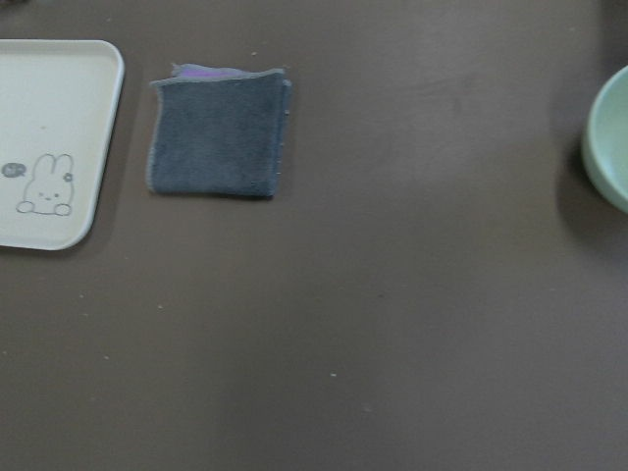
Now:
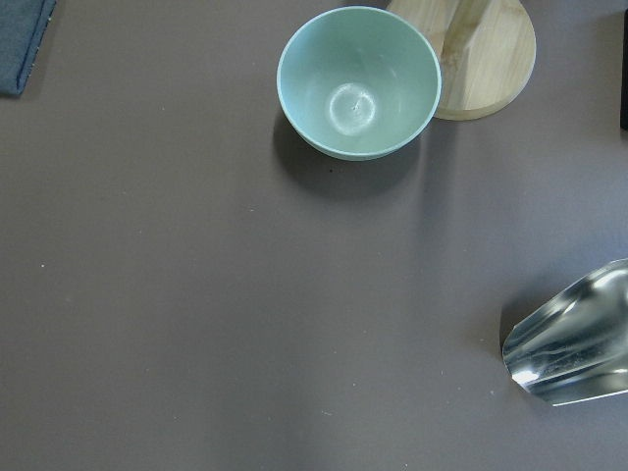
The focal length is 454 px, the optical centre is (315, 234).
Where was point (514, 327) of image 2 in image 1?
out of view
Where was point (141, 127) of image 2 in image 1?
[407, 215]
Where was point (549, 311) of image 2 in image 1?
out of view
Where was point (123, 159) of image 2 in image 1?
[395, 251]
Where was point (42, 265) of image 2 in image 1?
[333, 375]
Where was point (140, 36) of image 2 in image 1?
[385, 119]
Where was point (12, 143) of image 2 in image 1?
[274, 247]
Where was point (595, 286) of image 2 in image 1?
out of view
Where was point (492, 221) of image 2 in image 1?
out of view
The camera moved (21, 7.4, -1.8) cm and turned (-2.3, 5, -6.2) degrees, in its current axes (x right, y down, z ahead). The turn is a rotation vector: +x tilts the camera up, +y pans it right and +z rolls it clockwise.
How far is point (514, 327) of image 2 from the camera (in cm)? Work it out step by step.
Same point in image 1: out of view, so can't triangulate
Depth by eye ≈ 38.5 cm
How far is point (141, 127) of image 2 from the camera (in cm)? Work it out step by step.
Same point in image 1: (407, 215)
Lens distortion: small
Without the rotation = (407, 215) rotated by (2.3, -5, 6.2) degrees = (369, 205)
Parallax in x = 369 − 141 = 228 px
Pixels from centre = 369 − 315 = 54 px
Depth = (focal length × move right − pixels from centre × move ahead) / parallax = (454 × 21 − 54 × (-1.8)) / 228 = (9534 − (-97.2)) / 228 = 9631.2 / 228 = 42.2 cm
